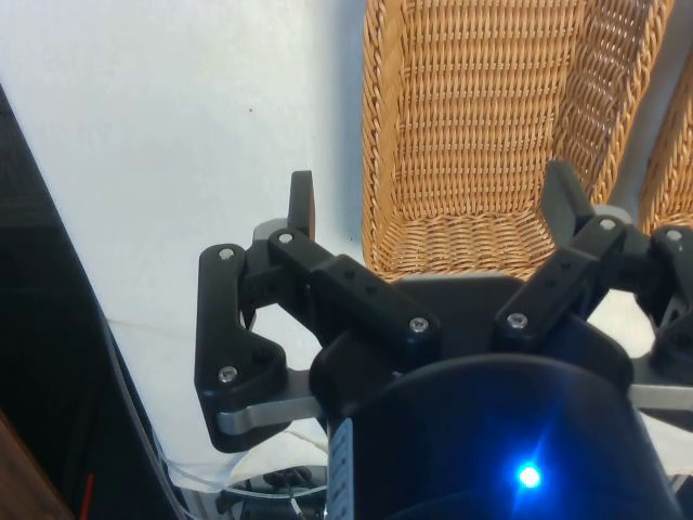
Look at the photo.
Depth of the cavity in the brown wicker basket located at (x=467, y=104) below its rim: 0.052 m
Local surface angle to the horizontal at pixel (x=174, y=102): 0°
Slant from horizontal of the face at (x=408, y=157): 5°
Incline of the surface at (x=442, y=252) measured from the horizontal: 71°
